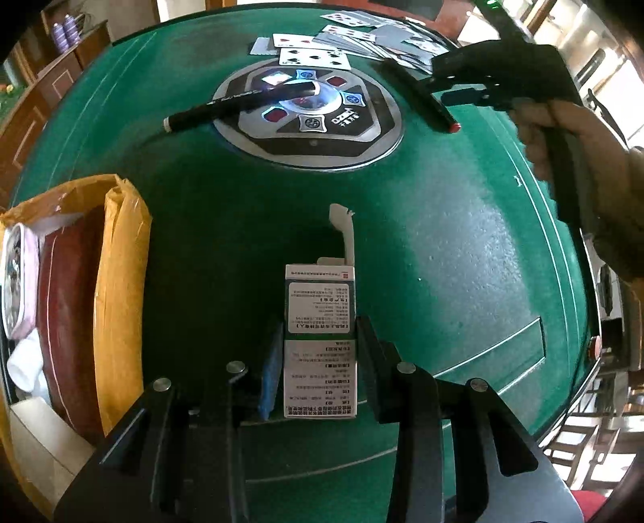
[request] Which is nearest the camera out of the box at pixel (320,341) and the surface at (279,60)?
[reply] The box at pixel (320,341), by the look of it.
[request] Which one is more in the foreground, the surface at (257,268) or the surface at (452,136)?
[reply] The surface at (257,268), it seems.
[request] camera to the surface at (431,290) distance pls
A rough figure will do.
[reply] Its depth is about 166 millimeters.
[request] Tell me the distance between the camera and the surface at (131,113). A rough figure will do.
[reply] It's about 176 millimeters away.
